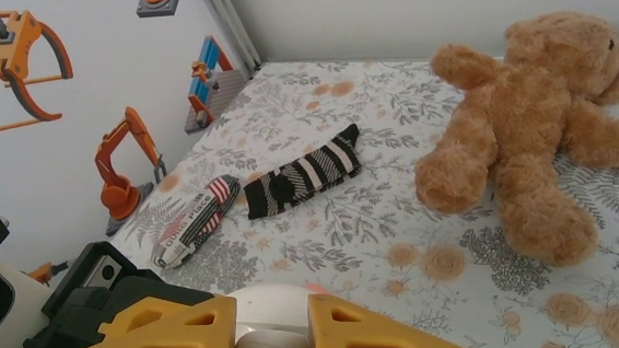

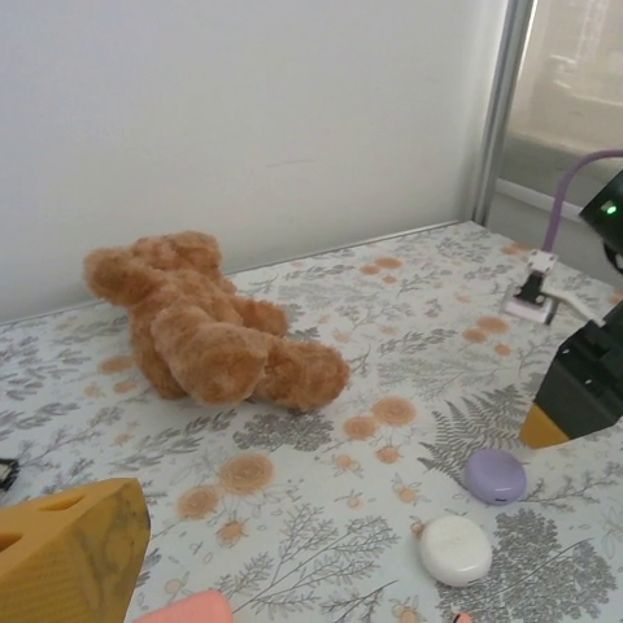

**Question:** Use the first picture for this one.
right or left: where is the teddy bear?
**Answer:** Right

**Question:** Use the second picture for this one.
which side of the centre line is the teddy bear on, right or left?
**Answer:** Left

